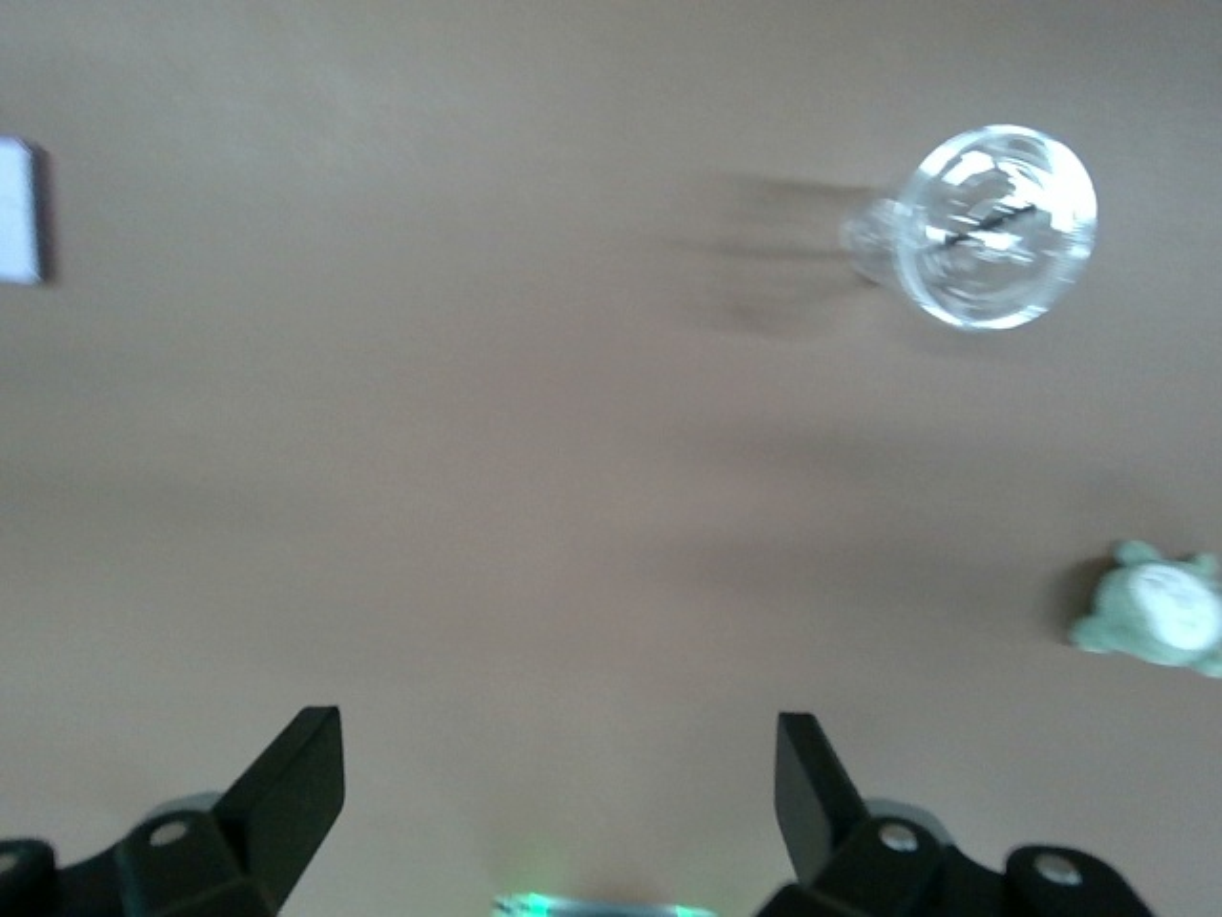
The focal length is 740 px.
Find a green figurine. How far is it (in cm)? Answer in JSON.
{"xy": [1156, 608], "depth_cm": 52.4}
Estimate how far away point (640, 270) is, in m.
0.50
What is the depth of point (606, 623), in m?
0.58
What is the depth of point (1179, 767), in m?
0.63
